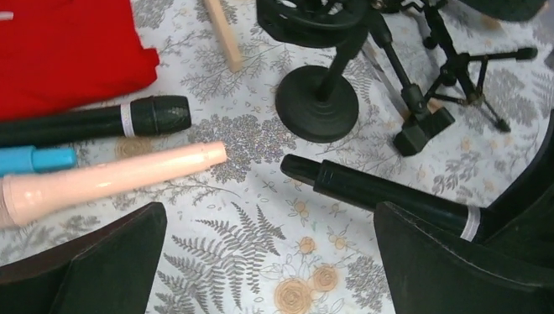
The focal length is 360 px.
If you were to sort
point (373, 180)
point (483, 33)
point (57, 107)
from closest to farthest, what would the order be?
point (373, 180)
point (57, 107)
point (483, 33)

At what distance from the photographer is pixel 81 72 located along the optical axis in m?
0.390

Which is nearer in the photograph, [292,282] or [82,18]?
[292,282]

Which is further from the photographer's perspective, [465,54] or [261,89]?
[465,54]

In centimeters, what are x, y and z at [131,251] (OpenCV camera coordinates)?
(-4.6, 3.0, 11.2)

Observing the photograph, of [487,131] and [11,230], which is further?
[487,131]

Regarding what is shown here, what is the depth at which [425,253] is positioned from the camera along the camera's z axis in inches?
3.90

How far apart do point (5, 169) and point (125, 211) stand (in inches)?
4.52

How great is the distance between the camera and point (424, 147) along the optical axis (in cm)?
48.1

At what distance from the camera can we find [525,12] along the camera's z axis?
540mm

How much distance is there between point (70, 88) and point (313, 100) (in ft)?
0.898

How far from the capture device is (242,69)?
47.1 centimetres

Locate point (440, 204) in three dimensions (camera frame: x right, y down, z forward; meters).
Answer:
(0.140, 0.041, 0.307)

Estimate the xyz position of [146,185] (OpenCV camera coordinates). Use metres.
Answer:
(-0.140, 0.031, 0.385)

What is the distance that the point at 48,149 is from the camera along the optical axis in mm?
372

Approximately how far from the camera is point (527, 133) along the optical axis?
1.742 ft

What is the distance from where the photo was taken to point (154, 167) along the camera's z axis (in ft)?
1.202

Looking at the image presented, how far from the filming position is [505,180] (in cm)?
48.7

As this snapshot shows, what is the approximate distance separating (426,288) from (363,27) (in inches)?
11.16

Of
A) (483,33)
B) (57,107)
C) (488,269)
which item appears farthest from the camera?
(483,33)

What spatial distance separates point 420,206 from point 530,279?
0.827 feet

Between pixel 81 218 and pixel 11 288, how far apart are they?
33.6cm
